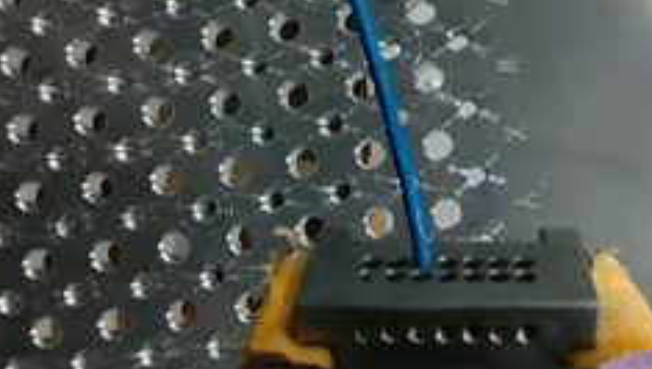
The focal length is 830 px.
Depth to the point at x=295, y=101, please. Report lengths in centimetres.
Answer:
It's about 24.8 centimetres away.
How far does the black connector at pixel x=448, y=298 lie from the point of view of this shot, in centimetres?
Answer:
Looks like 11.5 centimetres.
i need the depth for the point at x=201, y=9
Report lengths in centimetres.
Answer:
Approximately 25.3 centimetres.
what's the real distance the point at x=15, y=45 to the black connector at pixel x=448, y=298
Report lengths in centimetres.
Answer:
approx 19.1 centimetres
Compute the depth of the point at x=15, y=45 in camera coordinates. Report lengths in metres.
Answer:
Approximately 0.262 metres.
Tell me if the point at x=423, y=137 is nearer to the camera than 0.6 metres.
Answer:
Yes
